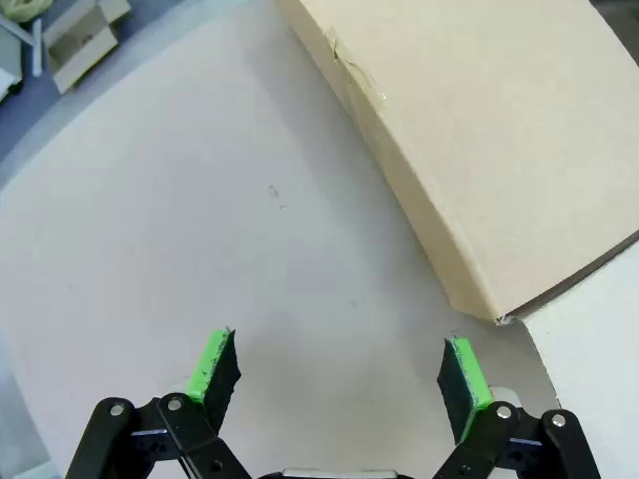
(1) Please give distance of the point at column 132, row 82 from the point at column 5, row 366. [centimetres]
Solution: 30.9 centimetres.
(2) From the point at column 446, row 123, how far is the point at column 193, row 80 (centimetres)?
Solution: 22.3 centimetres.
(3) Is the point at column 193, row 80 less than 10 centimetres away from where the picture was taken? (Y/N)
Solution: N.
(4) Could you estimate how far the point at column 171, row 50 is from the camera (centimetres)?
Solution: 28.6 centimetres.
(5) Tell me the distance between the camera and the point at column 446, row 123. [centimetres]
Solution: 13.5 centimetres.
